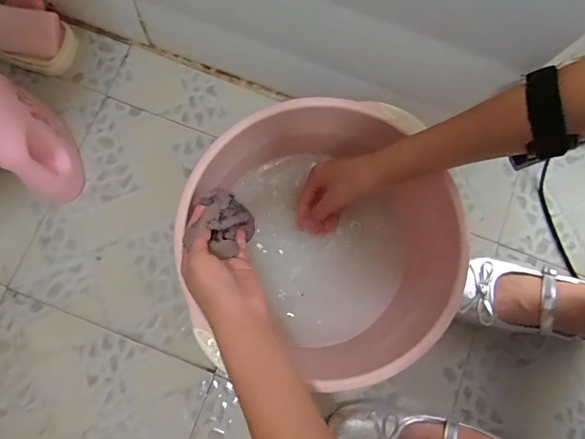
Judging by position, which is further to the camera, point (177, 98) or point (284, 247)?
point (177, 98)

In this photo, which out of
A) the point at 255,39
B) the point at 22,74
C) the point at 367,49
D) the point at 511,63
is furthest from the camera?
the point at 22,74

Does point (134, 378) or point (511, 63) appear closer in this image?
point (511, 63)

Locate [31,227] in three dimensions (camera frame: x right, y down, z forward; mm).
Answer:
(-357, 11, 499)

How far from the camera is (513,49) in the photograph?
0.367 meters

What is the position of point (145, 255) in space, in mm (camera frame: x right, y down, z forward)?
(-201, 49, 509)

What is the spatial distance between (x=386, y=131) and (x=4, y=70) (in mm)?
586

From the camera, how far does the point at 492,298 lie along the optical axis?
0.493 meters

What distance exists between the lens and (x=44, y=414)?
0.456 metres

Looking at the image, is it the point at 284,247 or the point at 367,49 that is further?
the point at 284,247

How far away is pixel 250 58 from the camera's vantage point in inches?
19.98

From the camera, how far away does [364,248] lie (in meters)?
0.506

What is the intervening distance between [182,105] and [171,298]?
27.7 cm

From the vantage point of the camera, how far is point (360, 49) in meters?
0.429

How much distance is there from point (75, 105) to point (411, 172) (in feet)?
1.544

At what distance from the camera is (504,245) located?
1.833ft

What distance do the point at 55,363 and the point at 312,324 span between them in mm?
331

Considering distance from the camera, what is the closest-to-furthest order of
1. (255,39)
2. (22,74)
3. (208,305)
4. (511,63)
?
(208,305), (511,63), (255,39), (22,74)

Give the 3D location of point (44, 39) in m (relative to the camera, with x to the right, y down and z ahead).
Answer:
(-0.358, -0.260, 0.528)

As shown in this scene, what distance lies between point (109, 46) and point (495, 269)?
0.622 metres

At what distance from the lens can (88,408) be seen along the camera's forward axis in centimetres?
46.5

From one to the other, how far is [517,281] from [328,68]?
351mm

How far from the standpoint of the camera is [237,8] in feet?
1.409
